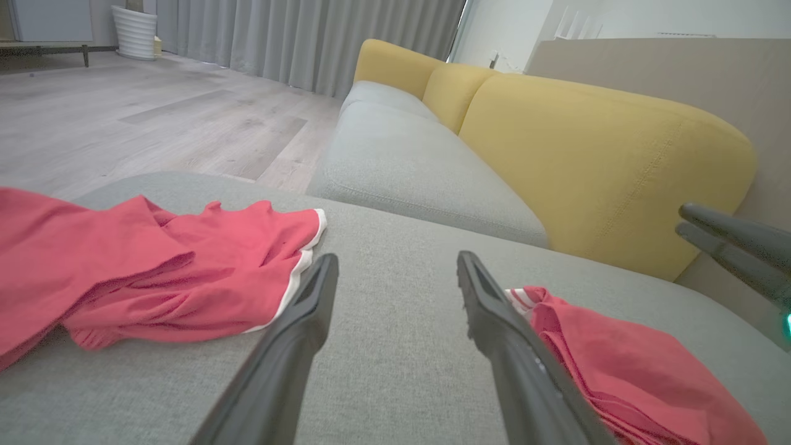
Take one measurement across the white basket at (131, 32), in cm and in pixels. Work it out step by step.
Real size: about 28.4 cm
Opposite edges: (117, 32), (154, 34)
Size in the image = sqrt((154 - 117)^2 + (34 - 32)^2) = 37 px
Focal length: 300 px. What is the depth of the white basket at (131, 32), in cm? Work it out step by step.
Depth = focal length * real size / size in the image = 300 * 28.4 / 37 = 230.3 cm
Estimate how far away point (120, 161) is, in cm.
105.3
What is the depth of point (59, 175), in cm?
88.0
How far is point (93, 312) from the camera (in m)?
0.16
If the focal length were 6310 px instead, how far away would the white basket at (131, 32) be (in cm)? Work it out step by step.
Depth = focal length * real size / size in the image = 6310 * 28.4 / 37 = 4843.4 cm
